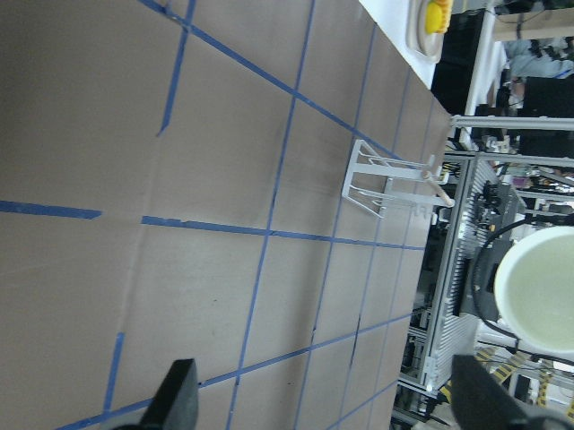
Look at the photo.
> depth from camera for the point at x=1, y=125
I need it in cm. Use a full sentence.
Seen from the camera, the point at x=1, y=125 lies at a depth of 36cm.
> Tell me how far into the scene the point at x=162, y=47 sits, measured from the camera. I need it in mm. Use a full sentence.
The point at x=162, y=47 appears at a camera distance of 477mm.
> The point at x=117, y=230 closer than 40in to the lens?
Yes.
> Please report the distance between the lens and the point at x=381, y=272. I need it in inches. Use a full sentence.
The distance from the camera to the point at x=381, y=272 is 46in.
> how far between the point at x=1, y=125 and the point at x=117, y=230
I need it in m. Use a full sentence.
From the point at x=1, y=125 to the point at x=117, y=230 it is 0.15m.
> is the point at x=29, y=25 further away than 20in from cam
No.
